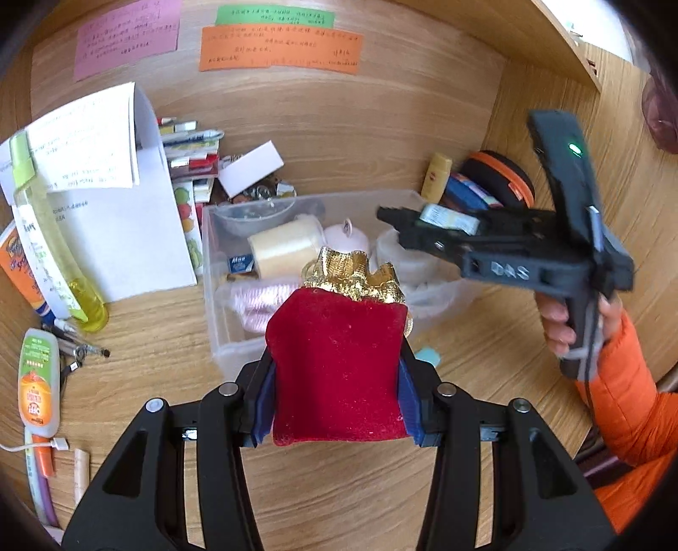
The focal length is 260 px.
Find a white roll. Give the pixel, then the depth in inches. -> (401, 259), 9.3 inches
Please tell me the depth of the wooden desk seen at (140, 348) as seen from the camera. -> Its depth is about 7.4 inches.
